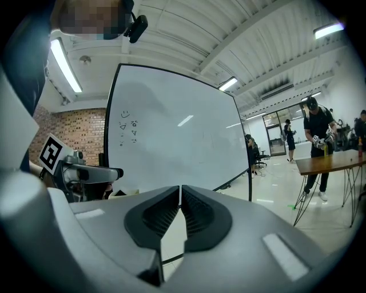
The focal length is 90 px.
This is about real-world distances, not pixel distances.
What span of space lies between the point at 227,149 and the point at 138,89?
696 mm

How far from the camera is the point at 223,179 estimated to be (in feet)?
1.776

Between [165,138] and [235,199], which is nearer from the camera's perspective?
[235,199]

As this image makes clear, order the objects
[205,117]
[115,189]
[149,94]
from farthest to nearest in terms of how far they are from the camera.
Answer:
[205,117], [149,94], [115,189]

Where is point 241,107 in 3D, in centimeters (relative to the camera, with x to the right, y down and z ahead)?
(245.7, -153.9, 311.0)

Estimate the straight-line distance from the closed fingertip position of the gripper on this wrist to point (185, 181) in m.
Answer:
0.346

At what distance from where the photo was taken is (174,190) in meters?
0.093

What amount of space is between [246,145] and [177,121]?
733mm

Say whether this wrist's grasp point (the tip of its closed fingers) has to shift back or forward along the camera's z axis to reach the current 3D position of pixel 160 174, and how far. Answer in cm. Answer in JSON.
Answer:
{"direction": "forward", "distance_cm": 26.9}

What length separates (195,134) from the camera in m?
0.500

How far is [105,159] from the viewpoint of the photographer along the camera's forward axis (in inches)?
10.95

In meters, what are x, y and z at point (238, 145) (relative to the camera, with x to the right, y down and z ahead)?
(0.478, 0.013, 0.685)

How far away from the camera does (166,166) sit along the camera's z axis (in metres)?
0.396

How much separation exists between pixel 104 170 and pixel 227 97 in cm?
99.6

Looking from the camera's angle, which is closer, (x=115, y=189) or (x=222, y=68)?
(x=115, y=189)

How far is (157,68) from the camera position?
460 millimetres

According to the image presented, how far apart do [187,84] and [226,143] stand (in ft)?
1.708

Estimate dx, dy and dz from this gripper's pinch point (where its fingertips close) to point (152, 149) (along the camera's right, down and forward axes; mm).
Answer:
(-137, -26, 272)

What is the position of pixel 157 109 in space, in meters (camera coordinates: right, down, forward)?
(-0.132, -0.177, 0.423)

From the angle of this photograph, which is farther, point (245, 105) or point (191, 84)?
point (245, 105)

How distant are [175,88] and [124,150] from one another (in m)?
0.458

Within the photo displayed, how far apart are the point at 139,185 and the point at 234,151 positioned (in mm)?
695

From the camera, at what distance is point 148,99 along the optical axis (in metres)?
0.406

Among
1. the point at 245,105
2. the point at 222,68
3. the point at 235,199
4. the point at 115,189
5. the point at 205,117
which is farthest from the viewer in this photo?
the point at 245,105

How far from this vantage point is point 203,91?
605mm

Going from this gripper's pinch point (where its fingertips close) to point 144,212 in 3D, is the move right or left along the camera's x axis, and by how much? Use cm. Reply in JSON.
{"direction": "left", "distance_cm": 2.2}

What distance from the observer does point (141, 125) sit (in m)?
0.373
